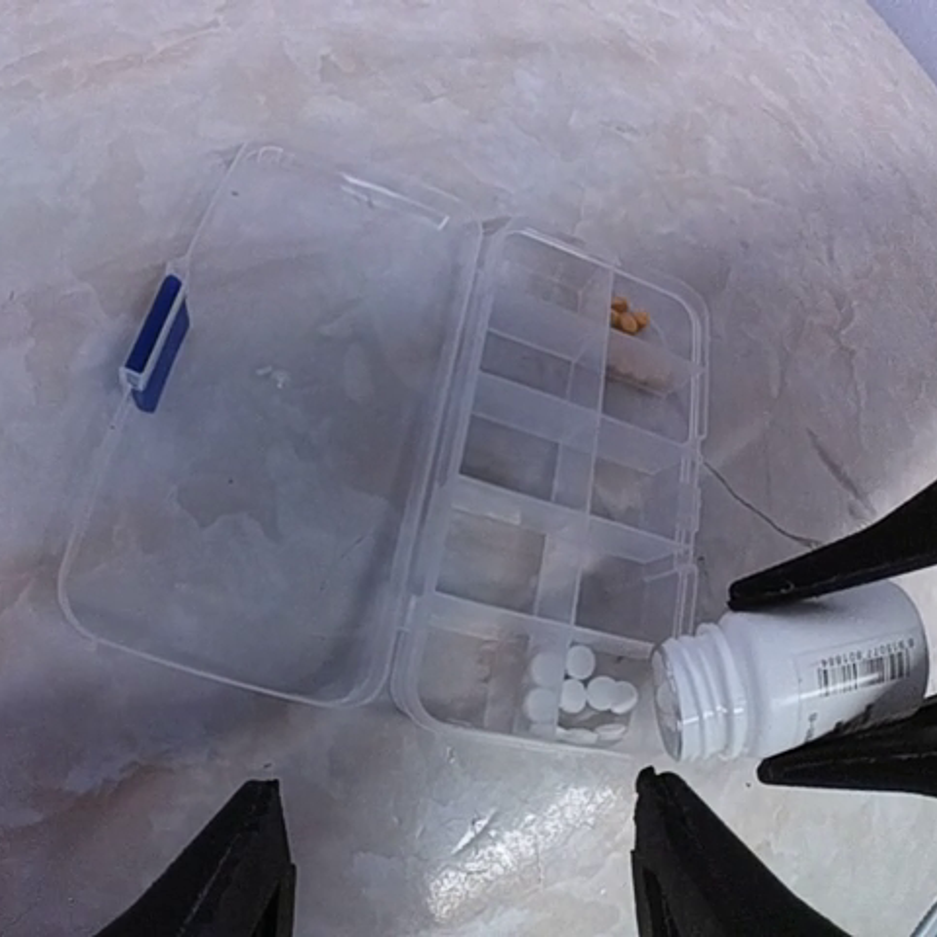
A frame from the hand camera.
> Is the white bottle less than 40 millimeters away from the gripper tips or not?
No
